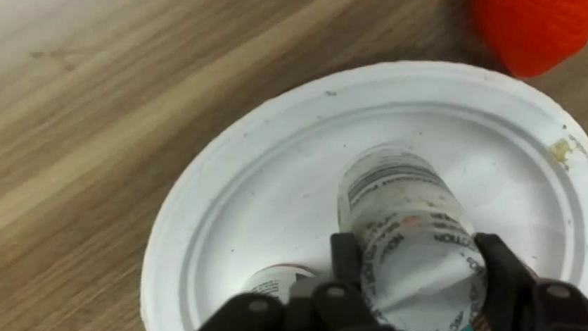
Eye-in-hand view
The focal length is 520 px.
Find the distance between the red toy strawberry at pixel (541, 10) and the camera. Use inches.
6.5 inches

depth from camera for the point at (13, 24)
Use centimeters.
19.5 centimeters

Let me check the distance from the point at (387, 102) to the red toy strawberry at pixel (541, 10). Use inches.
2.3 inches

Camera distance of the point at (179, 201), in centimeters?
20.5 centimeters

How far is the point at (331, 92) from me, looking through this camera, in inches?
7.4 inches

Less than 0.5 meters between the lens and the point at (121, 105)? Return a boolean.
true

